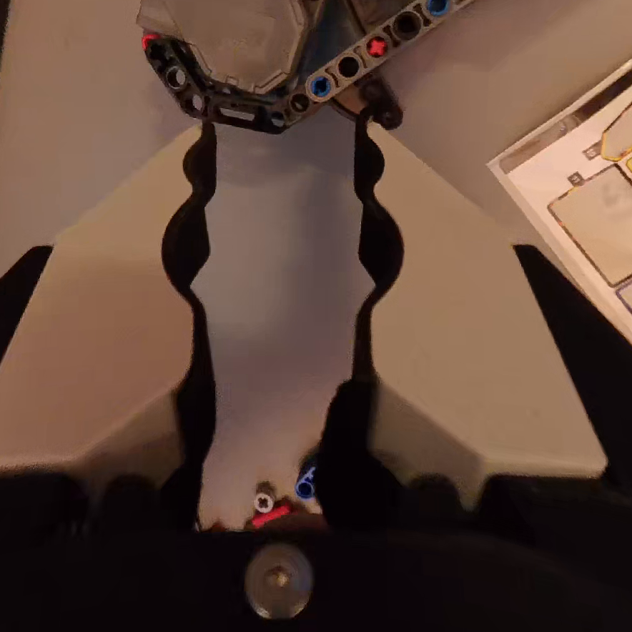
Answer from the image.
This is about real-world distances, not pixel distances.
The spot at pixel (347, 435) and the spot at pixel (171, 447) are 151 millimetres apart.
Relative to the camera, the spot at pixel (75, 214) sits at a depth of 212 millimetres.
Comparing the spot at pixel (52, 116) and the spot at pixel (171, 447), the smaller distance from the camera belongs to the spot at pixel (171, 447).
